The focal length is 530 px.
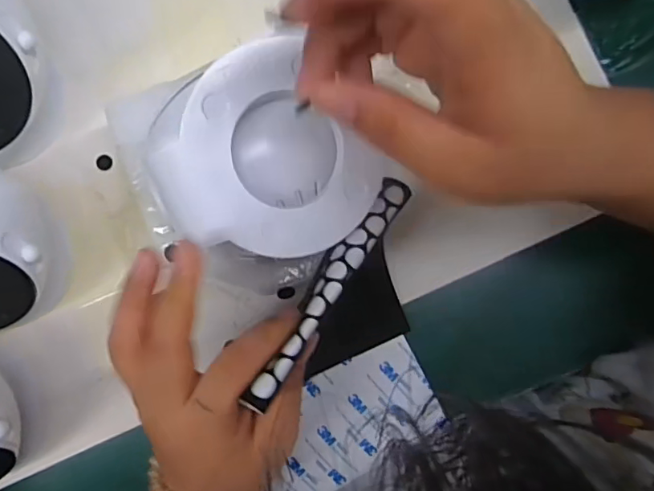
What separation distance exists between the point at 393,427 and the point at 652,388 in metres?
0.14

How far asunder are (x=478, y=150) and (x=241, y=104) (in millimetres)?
93

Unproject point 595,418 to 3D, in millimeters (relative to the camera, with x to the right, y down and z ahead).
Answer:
(132, 86, 271)

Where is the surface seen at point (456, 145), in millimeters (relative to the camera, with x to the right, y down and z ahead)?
(40, -31, 172)

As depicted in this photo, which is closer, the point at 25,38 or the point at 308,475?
the point at 25,38

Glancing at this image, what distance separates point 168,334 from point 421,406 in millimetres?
180

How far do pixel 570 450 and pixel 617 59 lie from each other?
0.778 feet

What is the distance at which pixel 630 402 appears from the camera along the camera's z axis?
11.85 inches

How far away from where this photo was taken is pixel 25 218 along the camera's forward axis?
26.5 centimetres

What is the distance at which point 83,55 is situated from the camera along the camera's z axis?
0.34 metres

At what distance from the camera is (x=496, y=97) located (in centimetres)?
16.1

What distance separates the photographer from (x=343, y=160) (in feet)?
0.75

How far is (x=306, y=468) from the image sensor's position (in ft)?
1.07

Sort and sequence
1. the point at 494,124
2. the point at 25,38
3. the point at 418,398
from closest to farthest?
1. the point at 494,124
2. the point at 25,38
3. the point at 418,398

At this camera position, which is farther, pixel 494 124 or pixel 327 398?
pixel 327 398

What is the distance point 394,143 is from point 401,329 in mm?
173

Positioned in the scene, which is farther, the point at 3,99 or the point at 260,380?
the point at 3,99

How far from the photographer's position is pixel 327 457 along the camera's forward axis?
0.33 meters

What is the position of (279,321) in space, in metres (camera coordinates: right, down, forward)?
(-0.021, 0.033, 0.226)

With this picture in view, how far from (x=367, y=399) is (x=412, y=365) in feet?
0.12

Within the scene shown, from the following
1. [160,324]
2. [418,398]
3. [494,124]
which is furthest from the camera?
[418,398]

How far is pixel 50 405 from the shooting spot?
328mm

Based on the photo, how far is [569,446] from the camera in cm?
27.9
